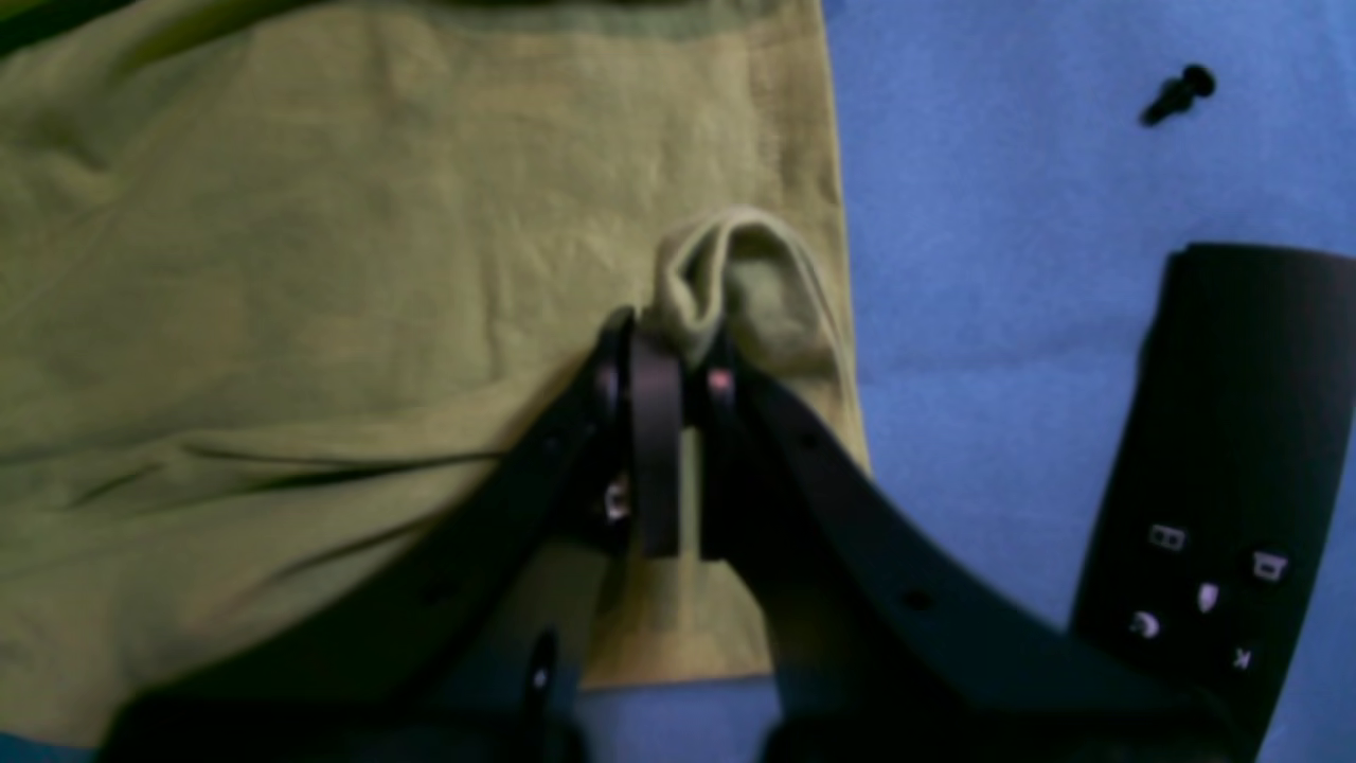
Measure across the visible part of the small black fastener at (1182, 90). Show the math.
True size ≈ 2.0 cm
Endpoints: (1140, 121), (1211, 71)
Size in pixels = √((1211 - 1140)² + (121 - 71)²) = 87 px
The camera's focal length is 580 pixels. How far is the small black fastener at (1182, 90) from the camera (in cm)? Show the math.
Distance = focal length × true size / size in pixels = 580 × 2.0 / 87 = 13.3 cm
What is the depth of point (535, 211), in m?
0.142
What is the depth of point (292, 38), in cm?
14.3
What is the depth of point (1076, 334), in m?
0.143
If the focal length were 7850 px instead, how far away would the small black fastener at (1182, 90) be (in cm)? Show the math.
Distance = focal length × true size / size in pixels = 7850 × 2.0 / 87 = 180.5 cm
